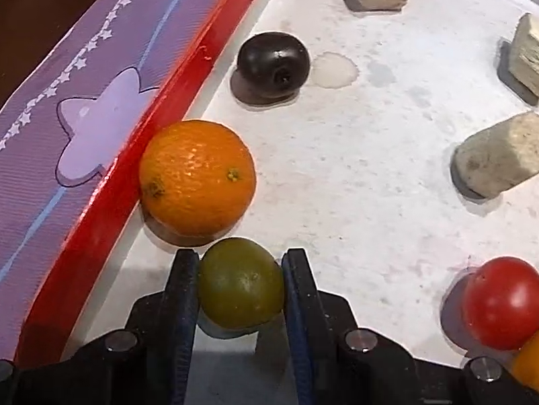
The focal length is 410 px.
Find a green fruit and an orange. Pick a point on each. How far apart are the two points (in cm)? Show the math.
Green fruit: pixel (241, 284), depth ≈ 10.7 cm
Orange: pixel (196, 169), depth ≈ 11.3 cm
Offset in the image plane ≈ 3.3 cm
Depth offset = 11.3 - 10.7 = 0.6 cm
Straight-line distance = √(offset in the image plane² + depth offset²) = √(3.3² + 0.6²) = 3.4 cm
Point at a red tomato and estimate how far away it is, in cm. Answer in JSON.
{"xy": [506, 300], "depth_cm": 10.3}
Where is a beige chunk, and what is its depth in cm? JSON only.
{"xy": [506, 154], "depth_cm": 12.0}
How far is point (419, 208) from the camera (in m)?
0.14
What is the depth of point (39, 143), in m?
0.18
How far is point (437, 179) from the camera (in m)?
0.15
